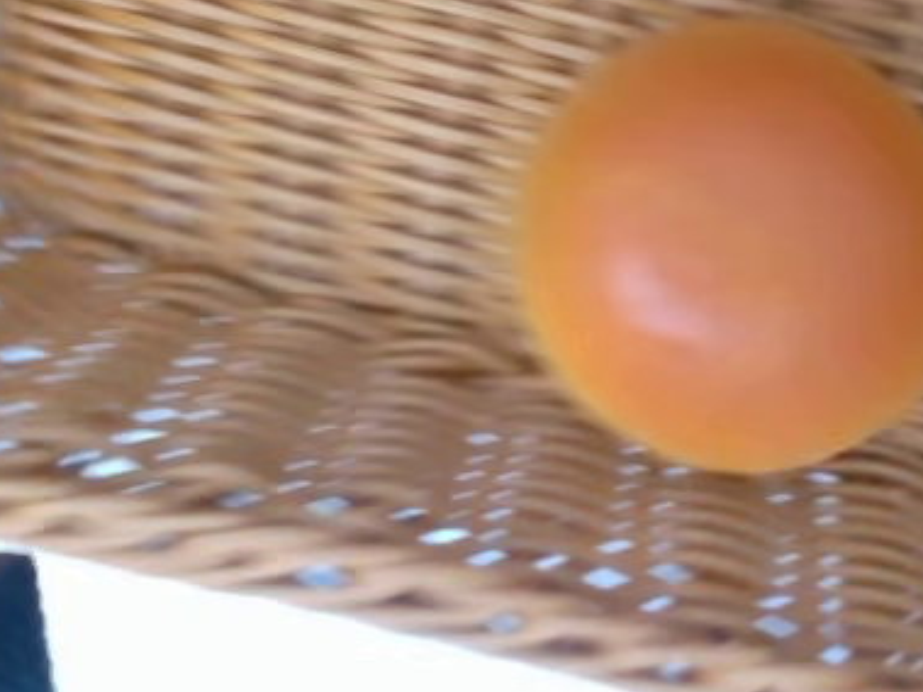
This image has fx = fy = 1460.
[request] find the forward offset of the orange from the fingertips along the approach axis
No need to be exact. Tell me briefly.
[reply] About 0.10m along the axis.
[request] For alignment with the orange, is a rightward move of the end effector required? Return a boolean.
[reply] True
